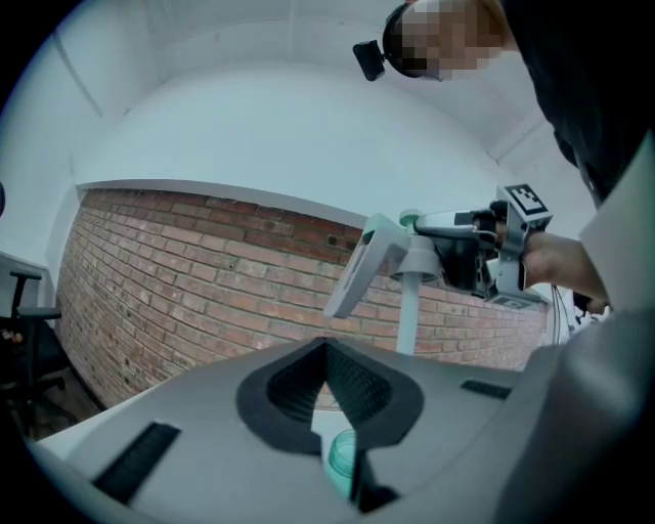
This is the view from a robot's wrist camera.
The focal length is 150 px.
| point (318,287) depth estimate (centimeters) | 53.0 |
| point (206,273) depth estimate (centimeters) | 47.3 |
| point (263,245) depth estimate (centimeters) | 53.1 |
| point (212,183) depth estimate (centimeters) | 41.0 |
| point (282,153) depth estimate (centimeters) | 46.8 |
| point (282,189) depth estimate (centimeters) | 43.6 |
